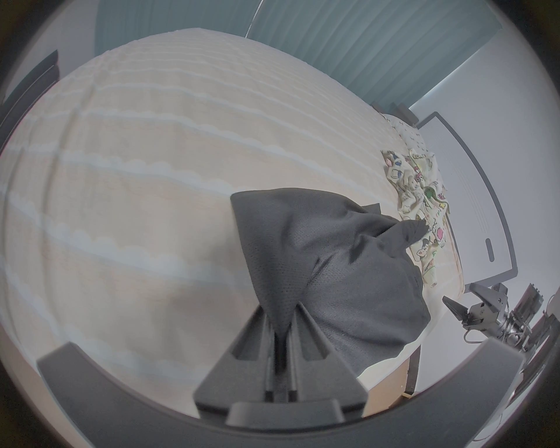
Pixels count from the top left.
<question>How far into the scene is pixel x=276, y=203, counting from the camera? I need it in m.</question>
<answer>0.139 m</answer>
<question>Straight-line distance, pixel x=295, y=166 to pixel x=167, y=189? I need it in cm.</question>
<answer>14.5 cm</answer>
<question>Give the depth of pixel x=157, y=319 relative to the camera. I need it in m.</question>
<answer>0.074 m</answer>
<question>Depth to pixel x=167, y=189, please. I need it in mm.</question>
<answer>109 mm</answer>
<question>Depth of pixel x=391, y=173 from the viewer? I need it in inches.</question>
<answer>13.1 in</answer>
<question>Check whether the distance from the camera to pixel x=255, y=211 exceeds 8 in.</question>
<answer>no</answer>
